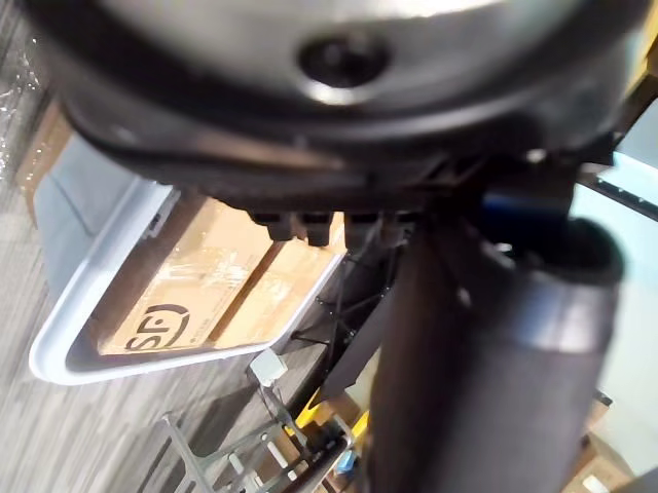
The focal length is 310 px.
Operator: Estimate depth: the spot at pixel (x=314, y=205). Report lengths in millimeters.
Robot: ~76 mm
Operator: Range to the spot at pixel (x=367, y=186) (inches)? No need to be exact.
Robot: ~2 in
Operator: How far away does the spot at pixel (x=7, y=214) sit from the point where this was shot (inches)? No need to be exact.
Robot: ~27 in
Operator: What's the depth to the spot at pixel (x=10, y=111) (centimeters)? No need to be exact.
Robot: ~58 cm
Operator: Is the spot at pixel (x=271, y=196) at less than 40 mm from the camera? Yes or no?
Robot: no
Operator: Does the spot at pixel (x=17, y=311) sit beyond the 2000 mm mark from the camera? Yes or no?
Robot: no
